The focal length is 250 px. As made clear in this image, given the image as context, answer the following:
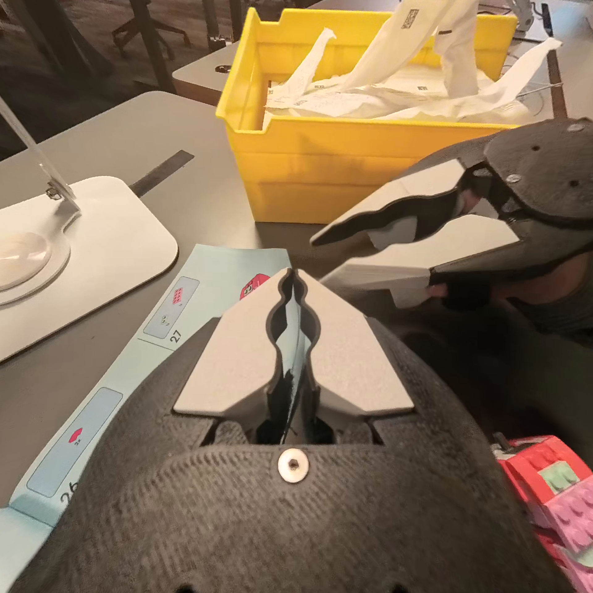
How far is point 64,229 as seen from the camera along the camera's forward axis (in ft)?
0.756

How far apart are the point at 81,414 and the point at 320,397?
0.554 feet

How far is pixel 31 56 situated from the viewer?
2.106m

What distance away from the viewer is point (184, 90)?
40.8 cm

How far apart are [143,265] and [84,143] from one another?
236 mm

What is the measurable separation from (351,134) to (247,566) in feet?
0.664

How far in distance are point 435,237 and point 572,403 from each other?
0.528 ft

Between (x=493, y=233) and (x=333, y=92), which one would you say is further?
(x=333, y=92)

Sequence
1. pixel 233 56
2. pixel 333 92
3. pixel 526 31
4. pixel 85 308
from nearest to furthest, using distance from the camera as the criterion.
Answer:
pixel 85 308, pixel 333 92, pixel 233 56, pixel 526 31

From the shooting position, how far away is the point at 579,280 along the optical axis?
13.8cm

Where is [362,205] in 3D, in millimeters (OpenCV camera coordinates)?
(43, -59, 163)

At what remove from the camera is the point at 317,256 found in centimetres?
23.2

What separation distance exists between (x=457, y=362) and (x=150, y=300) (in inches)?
9.52

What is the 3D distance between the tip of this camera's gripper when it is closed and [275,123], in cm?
9.7

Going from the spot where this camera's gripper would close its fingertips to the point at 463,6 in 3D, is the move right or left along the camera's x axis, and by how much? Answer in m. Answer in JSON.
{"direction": "right", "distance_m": 0.137}

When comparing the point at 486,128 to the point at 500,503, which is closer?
the point at 500,503

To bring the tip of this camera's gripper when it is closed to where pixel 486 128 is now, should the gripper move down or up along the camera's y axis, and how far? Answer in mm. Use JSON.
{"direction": "up", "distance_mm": 92}

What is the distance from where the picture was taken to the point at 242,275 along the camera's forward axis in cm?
21.6

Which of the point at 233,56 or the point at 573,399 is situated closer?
the point at 573,399

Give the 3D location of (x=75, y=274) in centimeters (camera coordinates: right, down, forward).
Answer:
(-18.2, -1.8, 20.5)

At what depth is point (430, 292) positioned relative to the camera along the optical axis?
0.164 m

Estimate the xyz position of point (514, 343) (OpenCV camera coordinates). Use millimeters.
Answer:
(169, 37, 193)

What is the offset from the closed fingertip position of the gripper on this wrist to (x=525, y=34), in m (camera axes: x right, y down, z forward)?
(0.551, -0.615, 0.446)

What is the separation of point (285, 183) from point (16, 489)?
0.825 feet

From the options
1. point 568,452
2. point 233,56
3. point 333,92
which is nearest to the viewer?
point 568,452

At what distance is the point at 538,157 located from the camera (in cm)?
12.9

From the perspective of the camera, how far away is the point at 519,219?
0.126m
